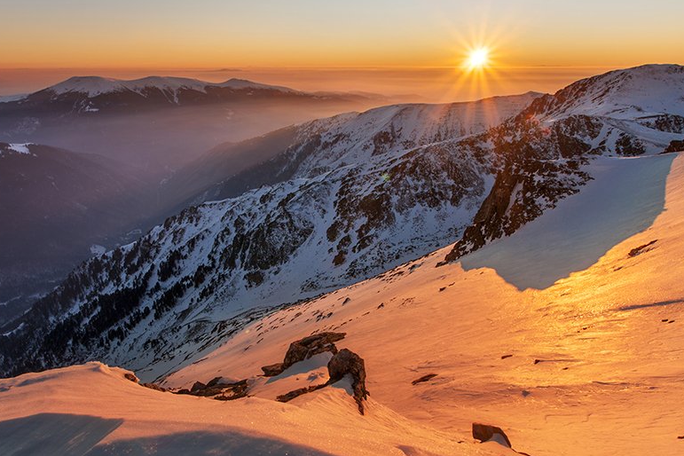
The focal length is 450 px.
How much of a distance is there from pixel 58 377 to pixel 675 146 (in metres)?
72.4

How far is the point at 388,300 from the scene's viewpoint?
35020mm

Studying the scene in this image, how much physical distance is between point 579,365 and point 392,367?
7.23 m

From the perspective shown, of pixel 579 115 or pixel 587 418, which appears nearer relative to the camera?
pixel 587 418

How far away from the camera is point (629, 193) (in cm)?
3748

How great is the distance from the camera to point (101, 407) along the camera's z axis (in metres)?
7.44

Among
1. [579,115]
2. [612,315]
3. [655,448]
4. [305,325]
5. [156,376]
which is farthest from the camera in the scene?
[579,115]

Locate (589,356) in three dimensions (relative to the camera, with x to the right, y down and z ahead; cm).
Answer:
(780, 413, 1431)

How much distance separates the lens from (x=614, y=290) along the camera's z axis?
741 inches

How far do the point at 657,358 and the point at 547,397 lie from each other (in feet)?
10.2

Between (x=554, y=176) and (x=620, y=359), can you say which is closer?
(x=620, y=359)

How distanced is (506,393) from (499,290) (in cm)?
1304

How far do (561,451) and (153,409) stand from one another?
28.5ft

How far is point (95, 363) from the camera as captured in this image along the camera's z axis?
1339 cm

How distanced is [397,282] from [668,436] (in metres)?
33.1

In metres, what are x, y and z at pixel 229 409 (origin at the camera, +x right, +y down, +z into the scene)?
(-2.02, 3.25, 7.61)

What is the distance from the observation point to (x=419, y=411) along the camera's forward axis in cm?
1353

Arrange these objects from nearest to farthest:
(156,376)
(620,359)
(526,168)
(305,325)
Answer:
(620,359)
(305,325)
(526,168)
(156,376)

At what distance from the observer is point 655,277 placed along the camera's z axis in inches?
712

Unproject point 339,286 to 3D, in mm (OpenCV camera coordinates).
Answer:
(-682, 10800, 78831)

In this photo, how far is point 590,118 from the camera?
3114 inches

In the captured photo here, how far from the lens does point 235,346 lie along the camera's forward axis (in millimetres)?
46879
